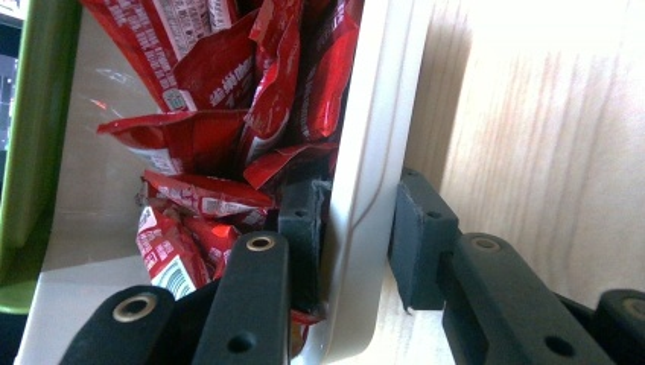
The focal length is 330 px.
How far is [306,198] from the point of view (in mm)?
82

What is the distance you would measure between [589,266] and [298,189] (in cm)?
8.2

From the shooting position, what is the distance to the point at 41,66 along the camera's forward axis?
10.8 cm

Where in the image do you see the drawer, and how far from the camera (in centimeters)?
[365,152], 7.9 centimeters

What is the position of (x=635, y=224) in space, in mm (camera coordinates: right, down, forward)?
(80, 11, 83)

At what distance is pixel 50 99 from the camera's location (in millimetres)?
112

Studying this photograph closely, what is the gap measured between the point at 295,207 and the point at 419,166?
0.074 meters

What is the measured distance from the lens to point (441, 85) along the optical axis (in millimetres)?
132

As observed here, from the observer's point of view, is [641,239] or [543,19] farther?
[543,19]

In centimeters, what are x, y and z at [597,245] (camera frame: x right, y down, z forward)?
(7.5, 1.7, 8.9)

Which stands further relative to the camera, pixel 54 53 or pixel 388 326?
pixel 388 326

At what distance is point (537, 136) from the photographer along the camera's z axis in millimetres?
102

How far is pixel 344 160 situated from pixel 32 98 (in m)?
0.105

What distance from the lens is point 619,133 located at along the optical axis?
0.284 ft

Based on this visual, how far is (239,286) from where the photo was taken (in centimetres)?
5.8

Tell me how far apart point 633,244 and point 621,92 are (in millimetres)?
40

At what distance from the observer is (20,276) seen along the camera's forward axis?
110mm

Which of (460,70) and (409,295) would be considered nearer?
(409,295)
